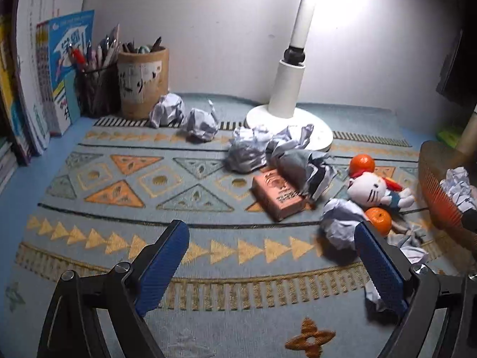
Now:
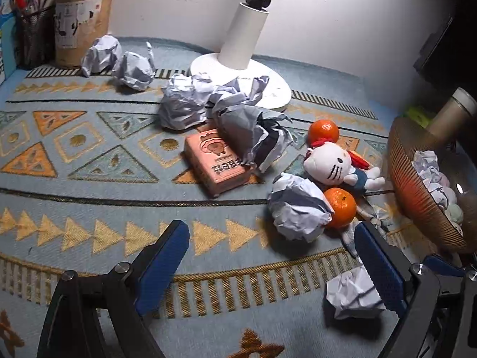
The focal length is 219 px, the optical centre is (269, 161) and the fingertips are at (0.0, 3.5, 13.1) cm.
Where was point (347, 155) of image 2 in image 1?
[382, 181]
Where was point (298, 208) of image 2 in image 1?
[343, 222]
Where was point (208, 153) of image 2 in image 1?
[272, 188]
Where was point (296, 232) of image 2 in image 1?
[343, 241]
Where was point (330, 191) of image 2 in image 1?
[369, 210]
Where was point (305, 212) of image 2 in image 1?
[349, 225]
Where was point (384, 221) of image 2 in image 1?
[417, 233]
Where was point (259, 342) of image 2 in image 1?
[315, 328]
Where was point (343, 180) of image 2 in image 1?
[380, 202]
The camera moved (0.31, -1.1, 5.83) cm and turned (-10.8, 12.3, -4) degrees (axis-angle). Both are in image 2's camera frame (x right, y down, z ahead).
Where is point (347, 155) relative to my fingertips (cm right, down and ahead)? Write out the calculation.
In image 1: (382, 181)
Lens distortion: too large to triangulate
Depth by eye ≈ 23.4 cm
Right of the camera ≈ 8.7 cm
Down from the camera ≈ -0.7 cm
From the fingertips = (right, down, depth) - fingertips = (8.7, -0.7, 23.4) - (0.0, 3.5, 13.1) = (8.7, -4.2, 10.3) cm
Between the fingers? no
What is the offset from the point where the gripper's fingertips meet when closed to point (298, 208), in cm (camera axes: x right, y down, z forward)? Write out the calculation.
In image 1: (343, 222)
Lens distortion: too large to triangulate
Depth by eye ≈ 15.6 cm
Right of the camera = (x - centre x) · depth / focal length = (298 - 269) · 15.6 / 219 = 2.1 cm
Down from the camera = (y - centre y) · depth / focal length = (208 - 161) · 15.6 / 219 = 3.3 cm
From the fingertips = (right, down, depth) - fingertips = (2.1, 3.3, 15.6) - (0.0, 3.5, 13.1) = (2.1, -0.2, 2.5) cm
Between the fingers? no
